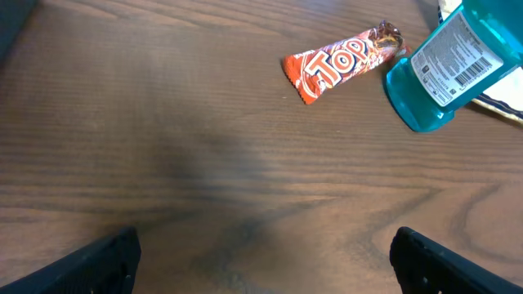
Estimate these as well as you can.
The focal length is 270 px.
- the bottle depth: 21 cm
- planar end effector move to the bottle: 16 cm right, then 5 cm up
